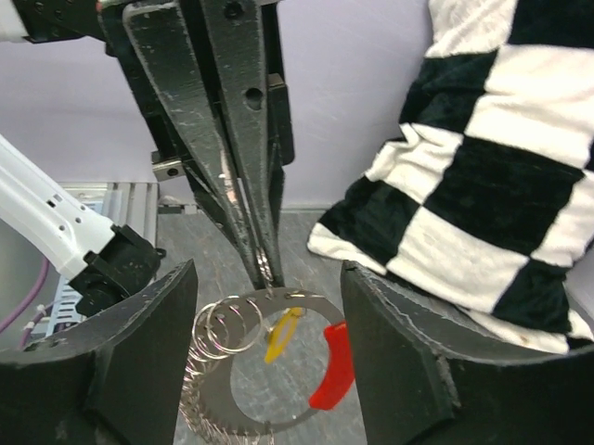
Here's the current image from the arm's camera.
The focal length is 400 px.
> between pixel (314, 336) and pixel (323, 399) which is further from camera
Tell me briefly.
Probably pixel (314, 336).
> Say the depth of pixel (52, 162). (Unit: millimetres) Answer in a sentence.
It's about 665 mm away.
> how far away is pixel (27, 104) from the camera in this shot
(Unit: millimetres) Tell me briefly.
Close to 593 mm.
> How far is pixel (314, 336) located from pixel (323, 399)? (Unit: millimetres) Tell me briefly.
~338 mm
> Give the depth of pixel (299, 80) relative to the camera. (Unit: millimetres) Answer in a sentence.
It's about 674 mm away.
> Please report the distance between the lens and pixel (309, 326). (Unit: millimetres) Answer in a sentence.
I'd say 566 mm.
